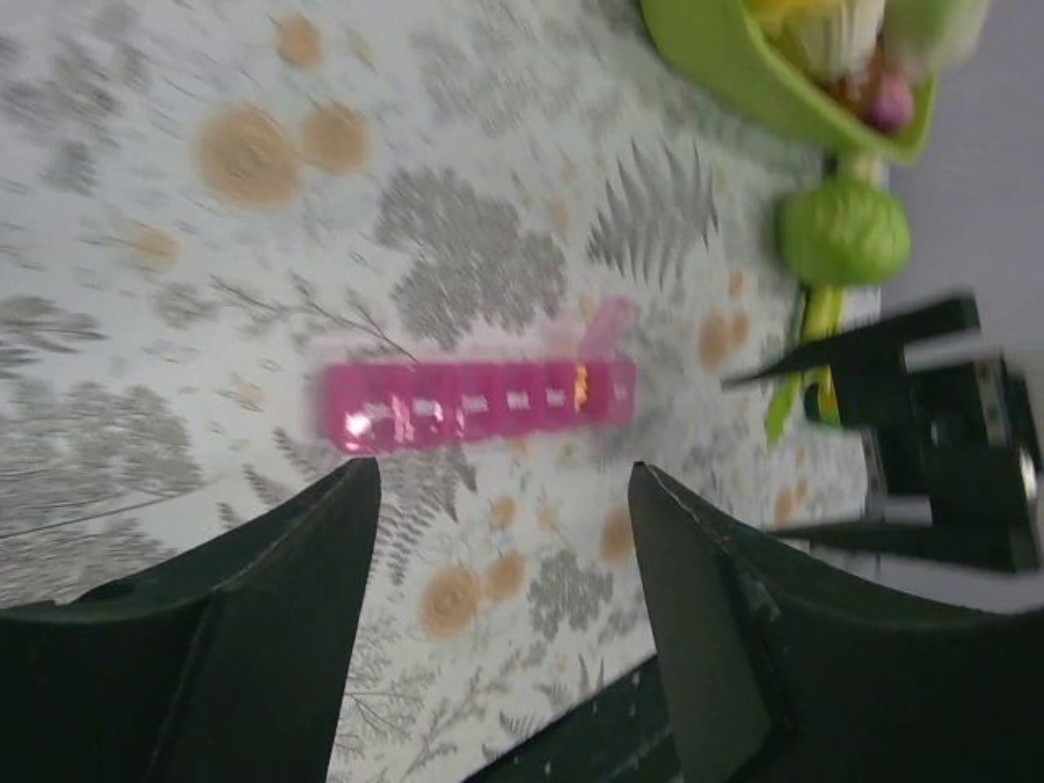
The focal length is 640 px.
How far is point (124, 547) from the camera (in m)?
0.24
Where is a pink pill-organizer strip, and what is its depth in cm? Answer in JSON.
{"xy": [385, 408], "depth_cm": 27.9}
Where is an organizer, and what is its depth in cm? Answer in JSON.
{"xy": [712, 41], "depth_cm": 36.7}
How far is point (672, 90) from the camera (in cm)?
43.0
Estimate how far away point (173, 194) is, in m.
0.23
